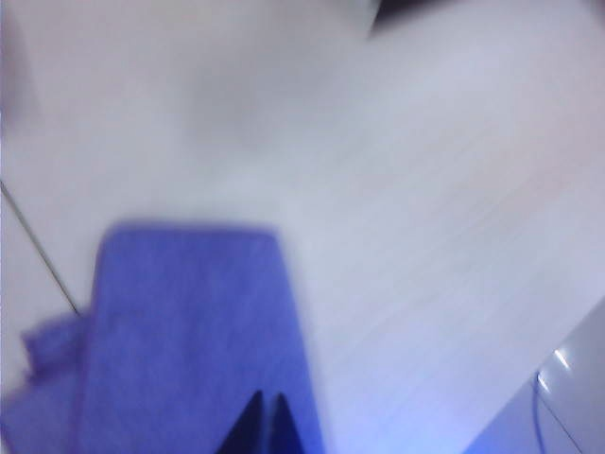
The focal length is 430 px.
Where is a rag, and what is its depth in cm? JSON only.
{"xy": [189, 331], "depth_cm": 27.3}
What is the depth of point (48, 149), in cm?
29.3
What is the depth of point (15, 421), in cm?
23.9
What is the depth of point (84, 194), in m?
0.292
